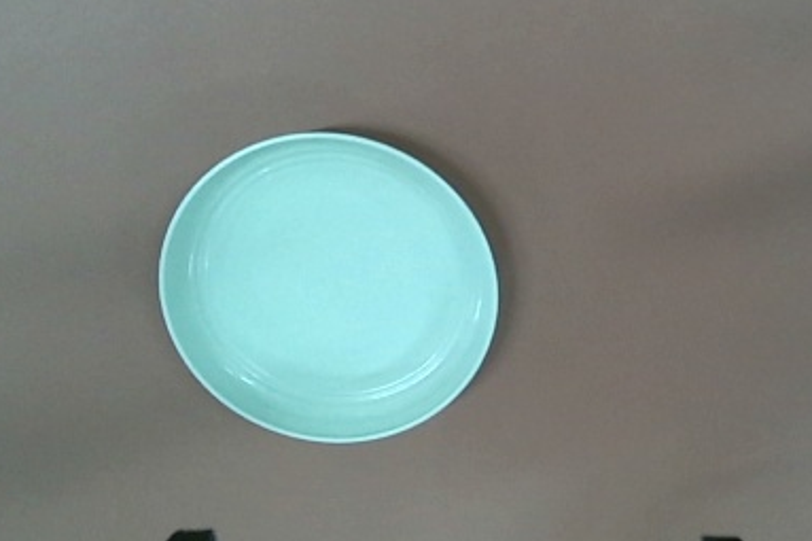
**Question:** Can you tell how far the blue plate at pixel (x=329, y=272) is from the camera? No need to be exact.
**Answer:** Approx. 50 centimeters.

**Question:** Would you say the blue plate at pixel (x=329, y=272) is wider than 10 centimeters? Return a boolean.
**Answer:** True

